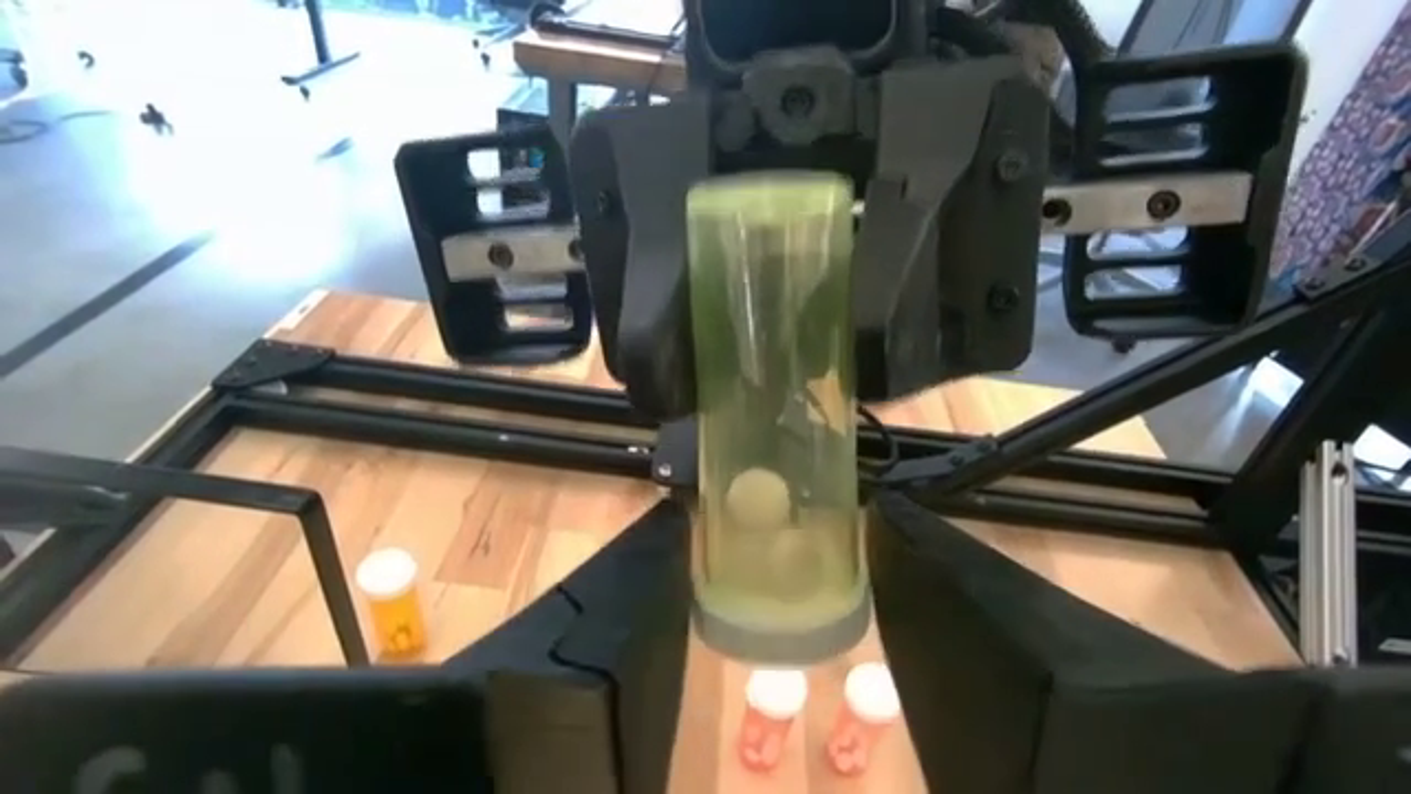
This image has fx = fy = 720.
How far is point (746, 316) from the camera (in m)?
0.09
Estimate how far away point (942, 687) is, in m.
0.08
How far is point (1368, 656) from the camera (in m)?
0.46
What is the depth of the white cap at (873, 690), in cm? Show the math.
Real span ~ 2.6 cm
Edge pixels: (873, 662), (873, 722)
Span in pixels = 722 - 662 = 60 px
Distance from the camera = focal length * real span / span in pixels = 720 * 2.6 / 60 = 31.2 cm
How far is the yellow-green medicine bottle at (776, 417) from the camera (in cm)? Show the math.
Real span ~ 2.1 cm
Edge pixels: (700, 421), (854, 414)
Span in pixels = sqrt((854 - 700)**2 + (421 - 414)**2) = 154 px
Distance from the camera = focal length * real span / span in pixels = 720 * 2.1 / 154 = 9.8 cm
